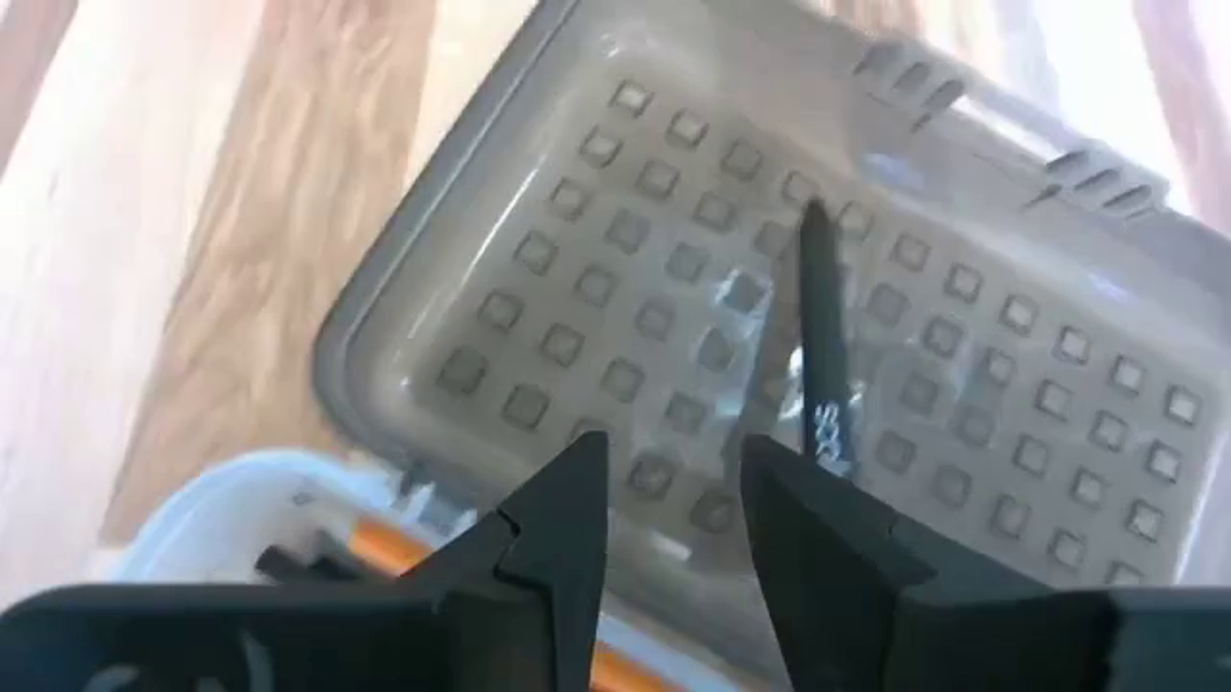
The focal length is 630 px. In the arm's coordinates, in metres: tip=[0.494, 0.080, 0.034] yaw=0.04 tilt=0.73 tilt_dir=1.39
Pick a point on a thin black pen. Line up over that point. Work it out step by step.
Thin black pen: at (818, 366)
Where the gripper would land: (632, 484)
Error right in the image ≈ 0.045 m
Error up in the image ≈ 0.028 m
Image right, in the arm's axes = (cos(yaw), sin(yaw)) = (cos(0.04), sin(0.04)) = (0.999, 0.040)
Image up, in the arm's axes = (-sin(yaw), cos(yaw)) = (-0.040, 0.999)
Move = error right · image right + error up · image up = 0.045 · (0.999, 0.040) + 0.028 · (-0.040, 0.999) = (0.044, 0.030) m
New position = tip + move = (0.494, 0.080) + (0.044, 0.030) = (0.538, 0.110) m
Distance to move = √(0.044² + 0.030²) = 0.053 m
Lined up to begin with (within 0.02 m)? 0.053 ≥ 0.02, so no
